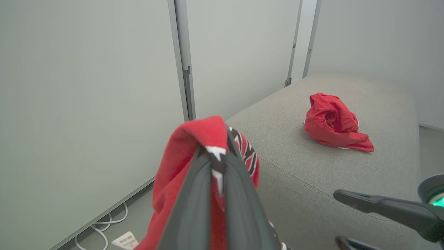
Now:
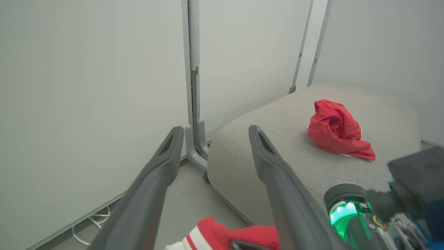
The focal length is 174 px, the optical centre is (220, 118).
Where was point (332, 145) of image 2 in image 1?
[329, 140]
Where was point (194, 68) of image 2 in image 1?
[186, 68]
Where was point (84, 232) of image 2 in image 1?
[86, 241]
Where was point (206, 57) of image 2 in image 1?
[198, 56]
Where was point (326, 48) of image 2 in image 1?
[319, 38]
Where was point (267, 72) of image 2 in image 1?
[261, 66]
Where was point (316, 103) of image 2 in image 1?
[311, 97]
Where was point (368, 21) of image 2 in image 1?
[361, 8]
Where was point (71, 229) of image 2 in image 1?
[74, 238]
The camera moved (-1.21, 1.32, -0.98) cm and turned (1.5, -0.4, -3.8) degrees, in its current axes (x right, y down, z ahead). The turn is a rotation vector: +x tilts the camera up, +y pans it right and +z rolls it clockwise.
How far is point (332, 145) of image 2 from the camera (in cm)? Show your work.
Match in image 1: (329, 140)
Lens distortion: small
With the camera's turn undone = (329, 140) rotated by (-1.5, 0.4, 3.8) degrees = (329, 152)
Shift in y = 152 − 145 = 7 px, too small to triangulate
Depth by eye ≈ 43.5 cm
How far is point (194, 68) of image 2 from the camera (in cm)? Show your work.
Match in image 1: (186, 68)
Lens distortion: small
With the camera's turn undone = (186, 68) rotated by (-1.5, 0.4, 3.8) degrees = (191, 71)
Shift in x = 191 − 194 = -3 px, too small to triangulate
Depth by eye ≈ 74.0 cm
